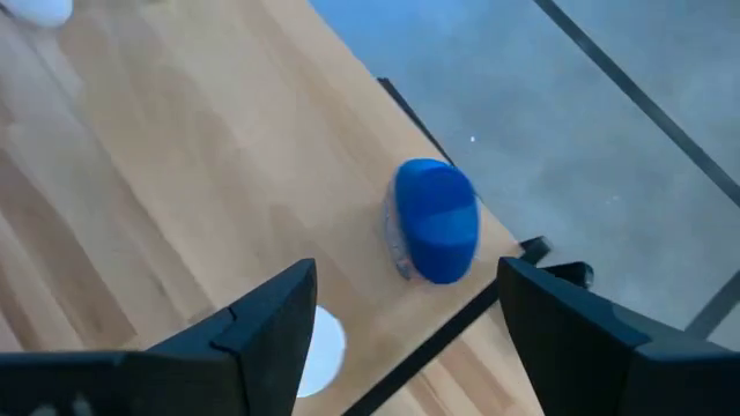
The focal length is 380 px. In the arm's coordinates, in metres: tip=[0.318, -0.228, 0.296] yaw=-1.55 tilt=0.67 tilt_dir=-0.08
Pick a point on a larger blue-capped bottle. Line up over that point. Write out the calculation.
Larger blue-capped bottle: at (436, 222)
Where the gripper would land: (375, 303)
Error right in the picture: about 0.024 m
Error up in the picture: about 0.034 m
Picture right, in the arm's axes = (cos(yaw), sin(yaw)) = (cos(-1.55), sin(-1.55)) = (0.021, -1.000)
Picture up, in the arm's axes = (-sin(yaw), cos(yaw)) = (1.000, 0.021)
Move = error right * picture right + error up * picture up = 0.024 * (0.021, -1.000) + 0.034 * (1.000, 0.021) = (0.035, -0.023) m
Target = tip + move = (0.318, -0.228) + (0.035, -0.023) = (0.353, -0.251) m
Length of the move = sqrt(0.035^2 + (-0.023)^2) = 0.042 m
Lined up already (within 0.02 m)? 0.042 >= 0.02, so no
